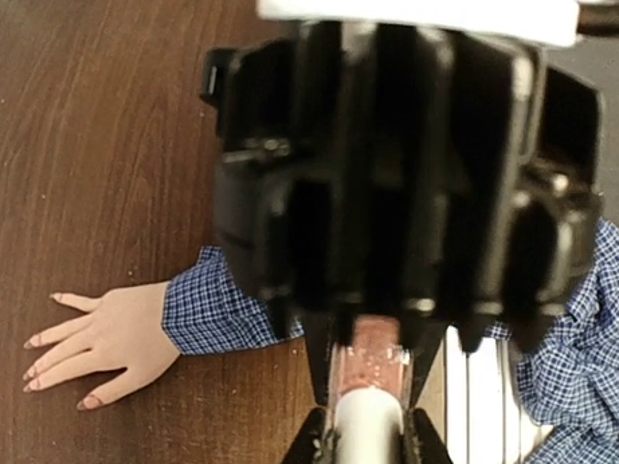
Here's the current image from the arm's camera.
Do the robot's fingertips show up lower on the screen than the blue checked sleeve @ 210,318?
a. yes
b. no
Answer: a.
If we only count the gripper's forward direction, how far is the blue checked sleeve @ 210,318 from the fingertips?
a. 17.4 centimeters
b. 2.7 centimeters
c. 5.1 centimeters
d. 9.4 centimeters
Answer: a.
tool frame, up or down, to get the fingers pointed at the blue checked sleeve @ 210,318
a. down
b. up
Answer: a.
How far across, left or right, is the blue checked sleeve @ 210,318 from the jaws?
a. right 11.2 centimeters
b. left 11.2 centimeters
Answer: b.
